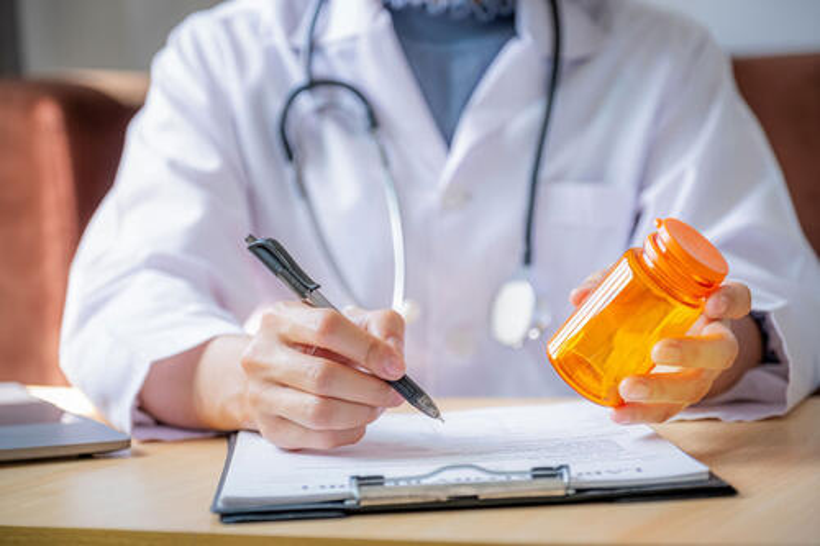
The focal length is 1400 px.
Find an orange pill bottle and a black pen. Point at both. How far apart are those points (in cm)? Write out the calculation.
Orange pill bottle: pixel (637, 310), depth: about 64.3 cm
Black pen: pixel (318, 299), depth: about 69.0 cm
Difference across the image: about 14.9 cm
Depth difference = 69.0 - 64.3 = 4.7 cm
Distance = sqrt(difference across the image^2 + depth difference^2) = sqrt(14.9^2 + 4.7^2) = 15.6 cm
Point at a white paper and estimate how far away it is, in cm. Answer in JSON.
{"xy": [460, 445], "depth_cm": 68.1}
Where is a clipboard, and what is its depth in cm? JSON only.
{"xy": [463, 494], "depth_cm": 59.8}
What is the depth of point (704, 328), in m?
0.698
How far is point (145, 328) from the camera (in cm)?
81.7
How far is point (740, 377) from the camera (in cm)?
79.9
